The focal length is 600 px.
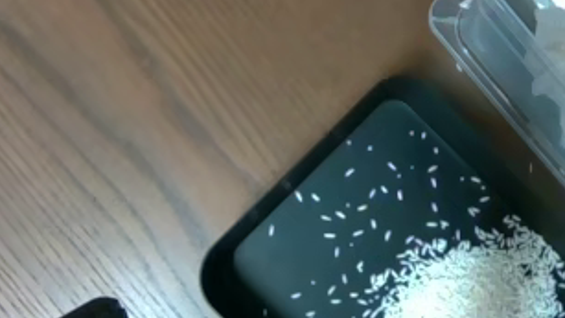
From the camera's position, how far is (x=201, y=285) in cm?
40.1

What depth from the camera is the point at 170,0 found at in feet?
1.36

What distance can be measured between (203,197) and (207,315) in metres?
0.07

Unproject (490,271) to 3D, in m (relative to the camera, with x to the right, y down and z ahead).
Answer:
(0.142, 0.077, 0.395)

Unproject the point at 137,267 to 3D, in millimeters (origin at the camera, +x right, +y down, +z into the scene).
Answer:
(-88, 67, 403)

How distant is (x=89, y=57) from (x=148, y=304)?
0.16 meters

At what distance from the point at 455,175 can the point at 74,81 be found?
0.847ft

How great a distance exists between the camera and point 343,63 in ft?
1.34

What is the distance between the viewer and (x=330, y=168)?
403 mm

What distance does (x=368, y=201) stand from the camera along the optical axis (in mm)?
401

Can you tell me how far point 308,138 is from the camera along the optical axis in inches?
15.99

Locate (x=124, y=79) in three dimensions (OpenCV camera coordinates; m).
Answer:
(-0.100, -0.052, 0.412)

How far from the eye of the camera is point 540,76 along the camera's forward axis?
35.1cm

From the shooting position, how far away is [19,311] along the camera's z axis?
40.4cm

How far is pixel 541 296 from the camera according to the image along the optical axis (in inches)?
15.48

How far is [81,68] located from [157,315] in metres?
0.17

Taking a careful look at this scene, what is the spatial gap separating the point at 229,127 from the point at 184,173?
0.04 metres

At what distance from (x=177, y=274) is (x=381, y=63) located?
0.19 m
